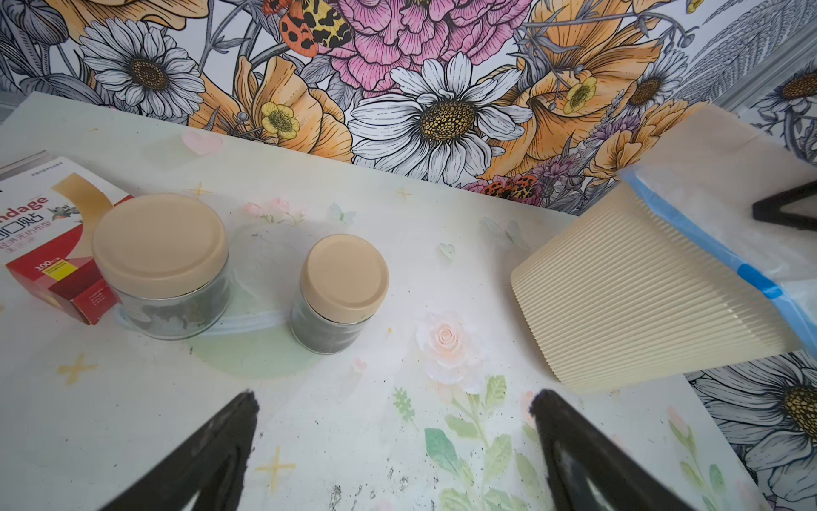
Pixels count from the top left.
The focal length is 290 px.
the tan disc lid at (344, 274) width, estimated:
7.7 cm
